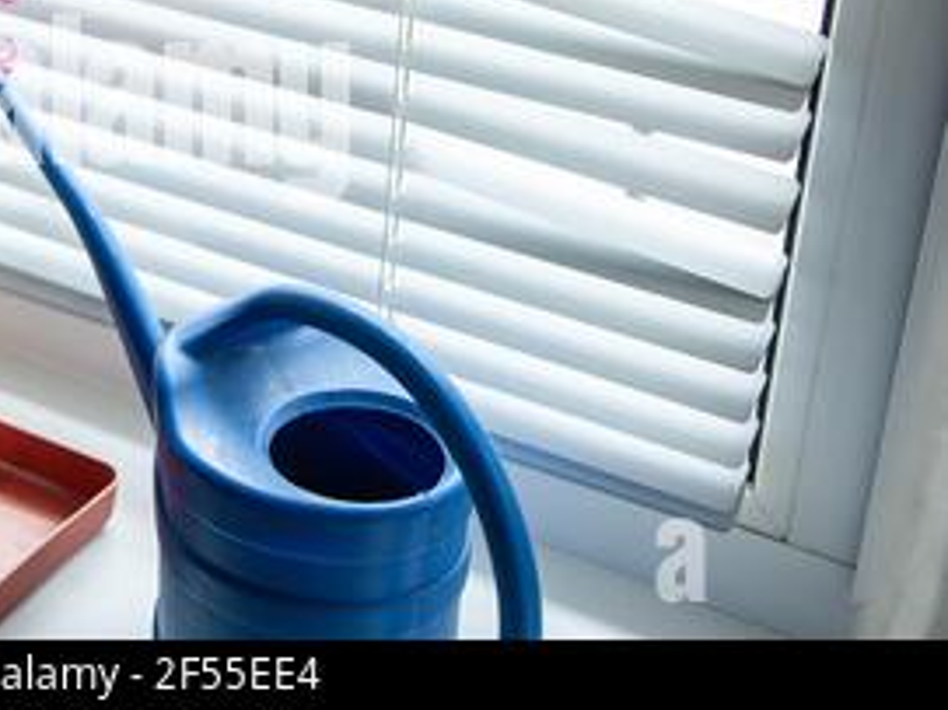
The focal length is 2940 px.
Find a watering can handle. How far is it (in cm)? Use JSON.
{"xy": [449, 428], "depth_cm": 114.0}
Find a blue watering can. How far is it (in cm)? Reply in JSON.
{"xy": [306, 459], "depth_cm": 123.4}
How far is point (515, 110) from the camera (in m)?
1.289
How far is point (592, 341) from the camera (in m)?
1.309
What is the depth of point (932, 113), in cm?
119.3
